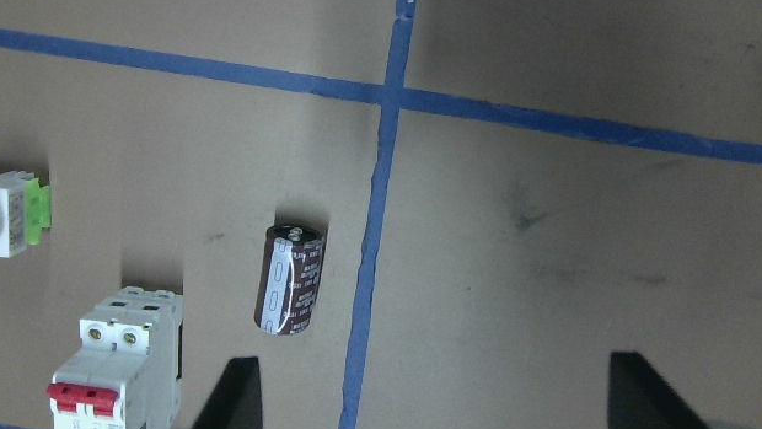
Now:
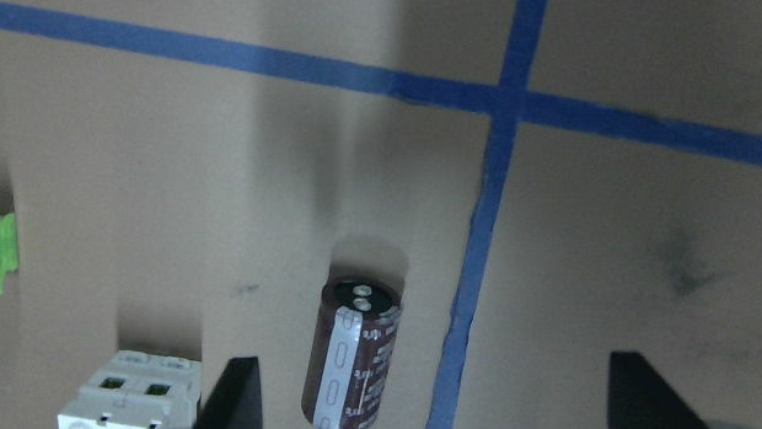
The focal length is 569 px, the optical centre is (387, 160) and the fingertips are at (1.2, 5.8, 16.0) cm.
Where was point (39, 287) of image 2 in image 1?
[66, 240]
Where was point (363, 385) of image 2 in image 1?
[294, 294]
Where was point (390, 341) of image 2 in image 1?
[314, 263]
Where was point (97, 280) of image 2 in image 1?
[108, 233]
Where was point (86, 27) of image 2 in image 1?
[105, 51]
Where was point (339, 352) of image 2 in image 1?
[277, 269]
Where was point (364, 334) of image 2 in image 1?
[294, 255]
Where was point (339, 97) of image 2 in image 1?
[278, 95]
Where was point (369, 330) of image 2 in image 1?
[297, 252]
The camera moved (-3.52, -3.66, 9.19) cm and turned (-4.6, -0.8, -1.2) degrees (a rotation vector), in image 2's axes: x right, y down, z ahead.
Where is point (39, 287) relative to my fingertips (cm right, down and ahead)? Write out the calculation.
Same point in image 1: (66, 240)
Lens distortion: small
With the camera's turn undone = (66, 240) rotated by (4.6, 0.8, 1.2) degrees = (78, 187)
Shift in y = 187 - 287 = -100 px
Pixels from centre = 187 - 160 = 27 px
Depth = (focal length * move down - pixels from centre * move ahead) / shift = (569 * (-3.66) - 27 * 9.19) / (-100) = (-2082.54 - 248.13) / (-100) = -2330.67 / (-100) = 23.3 cm
Right of the camera = (x - centre x) * depth / focal length = (39 - 387) * 23.3 / 569 = -14.3 cm
Down from the camera = (y - centre y) * depth / focal length = (287 - 160) * 23.3 / 569 = 5.2 cm
From the fingertips = (right, down, depth) - fingertips = (-14.3, 5.2, 23.3) - (1.2, 5.8, 16.0) = (-15.5, -0.6, 7.3) cm
If I closed now, would that point be between the fingertips? no
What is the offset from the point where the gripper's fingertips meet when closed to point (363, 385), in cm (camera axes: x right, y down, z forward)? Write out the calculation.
Same point in image 1: (294, 294)
Lens distortion: small
With the camera's turn undone = (294, 294) rotated by (4.6, 0.8, 1.2) degrees = (301, 244)
Shift in y = 244 - 385 = -141 px
Pixels from centre = 244 - 160 = 84 px
Depth = (focal length * move down - pixels from centre * move ahead) / shift = (569 * (-3.66) - 84 * 9.19) / (-141) = (-2082.54 - 771.96) / (-141) = -2854.5 / (-141) = 20.2 cm
Right of the camera = (x - centre x) * depth / focal length = (363 - 387) * 20.2 / 569 = -0.9 cm
Down from the camera = (y - centre y) * depth / focal length = (385 - 160) * 20.2 / 569 = 8.0 cm
From the fingertips = (right, down, depth) - fingertips = (-0.9, 8.0, 20.2) - (1.2, 5.8, 16.0) = (-2.1, 2.2, 4.2) cm
If I closed now, would that point be between the fingertips? no
